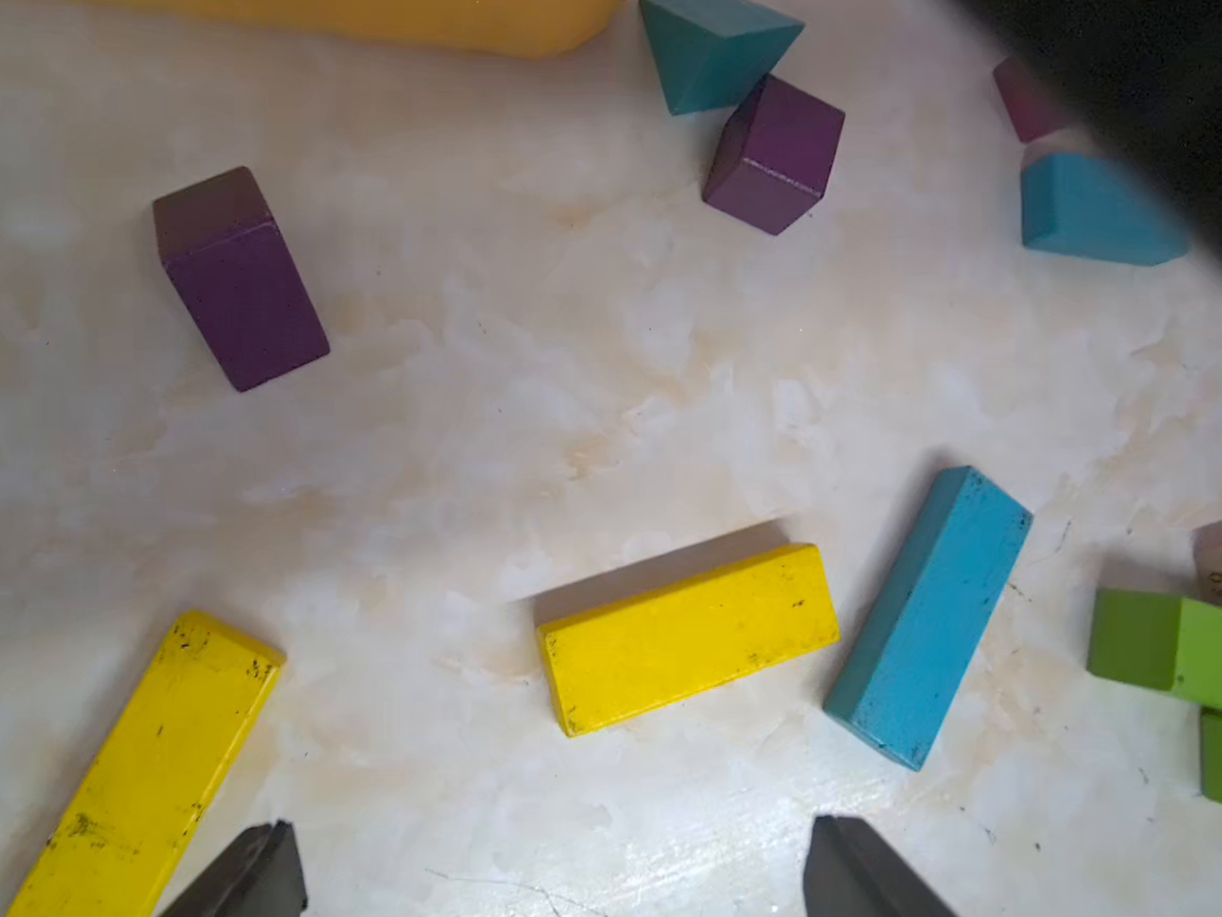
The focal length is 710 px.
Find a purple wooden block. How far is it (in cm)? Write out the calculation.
Position in the image: (225, 257)
Opposite edges: (184, 303), (290, 255)
Size in the image = sqrt((290 - 184)^2 + (303 - 255)^2) = 116 px
Real size ≈ 2.9 cm
Depth = focal length * real size / size in the image = 710 * 2.9 / 116 = 17.8 cm
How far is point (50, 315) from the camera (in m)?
0.197
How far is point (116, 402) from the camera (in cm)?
19.8
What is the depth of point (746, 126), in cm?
21.9
